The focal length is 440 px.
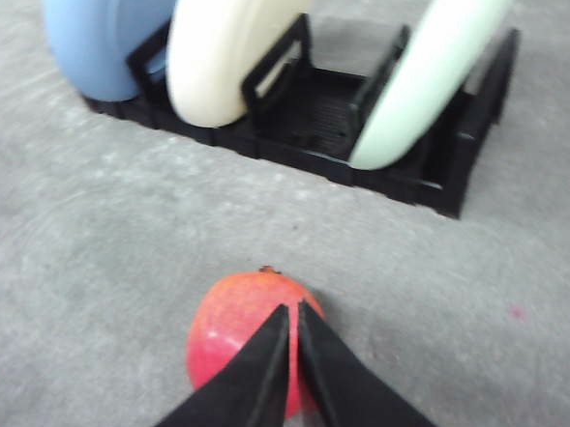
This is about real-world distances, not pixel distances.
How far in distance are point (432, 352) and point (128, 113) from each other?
1.196ft

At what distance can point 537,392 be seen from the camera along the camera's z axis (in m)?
0.237

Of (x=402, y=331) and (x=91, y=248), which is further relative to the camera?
(x=91, y=248)

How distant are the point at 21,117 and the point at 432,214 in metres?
0.460

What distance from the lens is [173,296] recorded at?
1.046ft

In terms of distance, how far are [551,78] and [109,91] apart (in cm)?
39.8

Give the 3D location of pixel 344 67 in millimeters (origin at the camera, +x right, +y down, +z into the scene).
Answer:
(61, -151, 451)

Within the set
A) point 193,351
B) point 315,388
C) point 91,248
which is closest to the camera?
point 315,388

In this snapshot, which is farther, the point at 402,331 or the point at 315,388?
the point at 402,331

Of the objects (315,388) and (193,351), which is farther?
(193,351)

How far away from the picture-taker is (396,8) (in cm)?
49.9

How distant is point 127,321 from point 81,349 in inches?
1.35

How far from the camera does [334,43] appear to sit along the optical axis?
1.572 feet

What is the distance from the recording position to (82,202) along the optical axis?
0.398 meters

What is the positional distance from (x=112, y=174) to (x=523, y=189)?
34.9 cm

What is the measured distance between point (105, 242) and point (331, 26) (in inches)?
13.42

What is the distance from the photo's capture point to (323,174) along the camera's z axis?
35.9 centimetres

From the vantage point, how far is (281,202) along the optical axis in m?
0.355

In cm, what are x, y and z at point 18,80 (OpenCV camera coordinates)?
(-33.6, -16.8, 56.0)

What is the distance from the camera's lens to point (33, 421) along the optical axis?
28.1cm

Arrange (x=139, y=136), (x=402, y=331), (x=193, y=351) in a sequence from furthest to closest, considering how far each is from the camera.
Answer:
(x=139, y=136)
(x=402, y=331)
(x=193, y=351)

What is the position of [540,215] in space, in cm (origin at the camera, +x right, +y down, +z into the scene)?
(17.7, 0.2, 30.2)

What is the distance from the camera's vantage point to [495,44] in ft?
1.394
